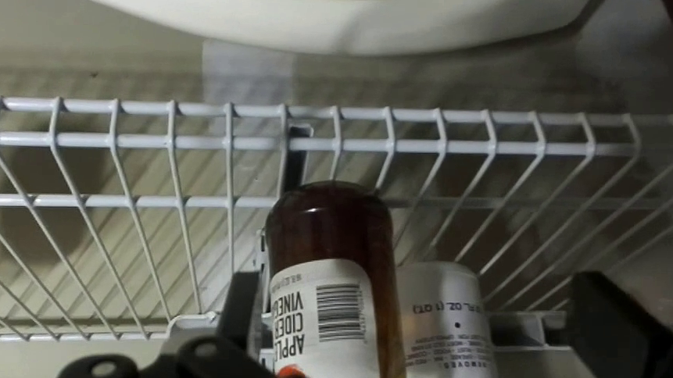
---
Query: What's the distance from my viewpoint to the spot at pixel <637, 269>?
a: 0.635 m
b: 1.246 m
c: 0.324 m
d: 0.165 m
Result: a: 0.635 m
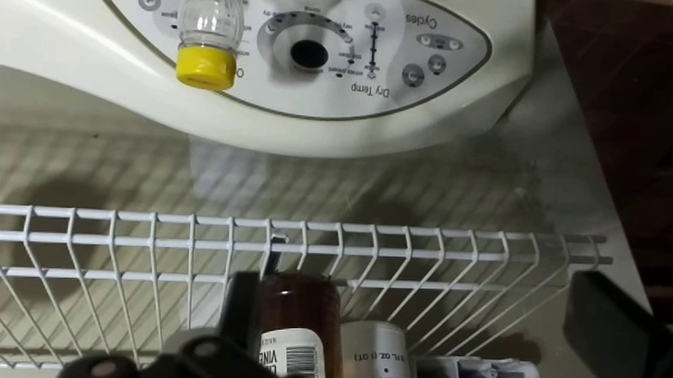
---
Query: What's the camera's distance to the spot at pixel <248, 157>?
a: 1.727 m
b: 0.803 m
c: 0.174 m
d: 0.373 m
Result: b: 0.803 m
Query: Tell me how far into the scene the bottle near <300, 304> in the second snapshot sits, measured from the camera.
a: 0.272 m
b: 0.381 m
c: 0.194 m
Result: b: 0.381 m
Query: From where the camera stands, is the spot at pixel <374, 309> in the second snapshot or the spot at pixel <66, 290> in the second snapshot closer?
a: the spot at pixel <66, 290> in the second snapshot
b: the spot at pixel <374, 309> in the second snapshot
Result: b: the spot at pixel <374, 309> in the second snapshot
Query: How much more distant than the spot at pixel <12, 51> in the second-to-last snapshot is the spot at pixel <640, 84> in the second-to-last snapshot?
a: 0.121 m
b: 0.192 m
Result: a: 0.121 m
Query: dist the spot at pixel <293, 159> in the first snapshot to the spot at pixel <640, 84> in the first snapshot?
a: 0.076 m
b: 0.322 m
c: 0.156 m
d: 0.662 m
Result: d: 0.662 m
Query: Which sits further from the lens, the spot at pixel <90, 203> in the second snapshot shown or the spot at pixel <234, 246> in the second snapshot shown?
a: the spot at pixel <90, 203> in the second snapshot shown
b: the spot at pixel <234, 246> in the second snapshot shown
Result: a: the spot at pixel <90, 203> in the second snapshot shown
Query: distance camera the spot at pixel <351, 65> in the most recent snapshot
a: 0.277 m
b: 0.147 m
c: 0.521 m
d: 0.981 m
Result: c: 0.521 m
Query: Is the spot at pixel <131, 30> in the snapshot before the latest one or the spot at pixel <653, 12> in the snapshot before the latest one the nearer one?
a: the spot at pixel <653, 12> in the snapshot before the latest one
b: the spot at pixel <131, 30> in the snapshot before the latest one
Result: b: the spot at pixel <131, 30> in the snapshot before the latest one
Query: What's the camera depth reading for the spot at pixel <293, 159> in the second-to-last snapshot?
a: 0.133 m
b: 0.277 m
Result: b: 0.277 m
